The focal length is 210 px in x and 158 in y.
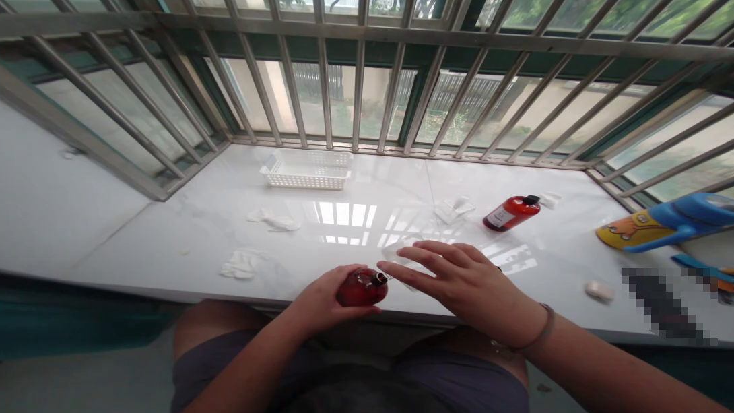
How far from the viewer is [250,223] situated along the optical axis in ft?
1.76

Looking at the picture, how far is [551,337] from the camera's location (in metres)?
0.21

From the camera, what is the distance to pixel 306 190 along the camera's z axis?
65.5 cm

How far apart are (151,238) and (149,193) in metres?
0.17

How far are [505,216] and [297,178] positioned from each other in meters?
0.58

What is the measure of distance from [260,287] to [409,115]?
808mm

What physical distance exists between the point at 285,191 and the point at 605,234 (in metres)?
0.92

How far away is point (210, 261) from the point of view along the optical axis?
459 millimetres

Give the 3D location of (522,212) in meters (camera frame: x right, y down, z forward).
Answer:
(0.364, 0.019, 0.505)

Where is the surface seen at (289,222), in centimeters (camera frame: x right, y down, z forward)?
(-20.0, 5.6, 52.7)

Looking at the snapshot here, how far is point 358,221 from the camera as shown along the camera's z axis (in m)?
1.36

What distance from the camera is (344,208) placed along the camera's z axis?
1234 mm

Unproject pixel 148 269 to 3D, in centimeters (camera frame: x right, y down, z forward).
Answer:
(-52.4, 20.1, 47.5)

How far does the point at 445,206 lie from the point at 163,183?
2.820ft

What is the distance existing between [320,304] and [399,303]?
0.740 feet

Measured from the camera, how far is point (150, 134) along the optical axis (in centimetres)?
125.3

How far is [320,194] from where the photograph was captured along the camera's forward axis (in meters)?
0.69

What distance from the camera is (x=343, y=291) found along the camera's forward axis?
33.5cm
